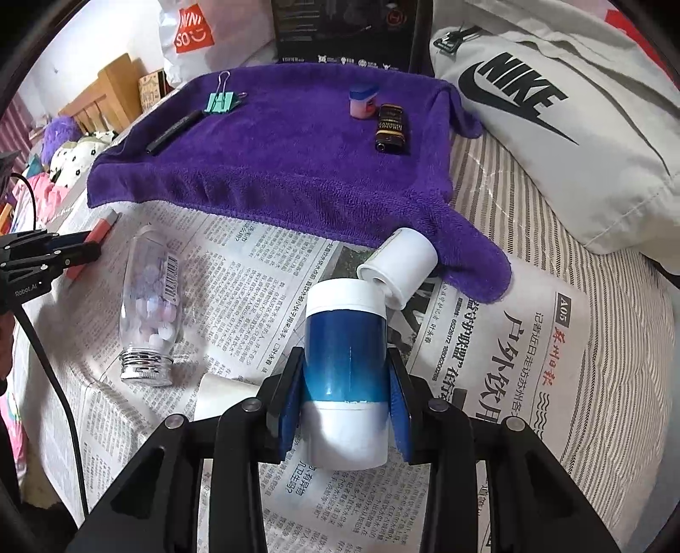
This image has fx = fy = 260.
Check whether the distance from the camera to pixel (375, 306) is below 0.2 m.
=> yes
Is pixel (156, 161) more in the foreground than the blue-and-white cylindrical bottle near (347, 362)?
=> no
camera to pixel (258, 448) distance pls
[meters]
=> roughly 0.064 m
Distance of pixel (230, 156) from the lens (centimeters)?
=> roughly 18.6 cm
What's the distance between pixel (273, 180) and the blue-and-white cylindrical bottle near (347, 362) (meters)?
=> roughly 0.098 m
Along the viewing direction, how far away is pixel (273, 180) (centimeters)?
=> roughly 12.6 cm
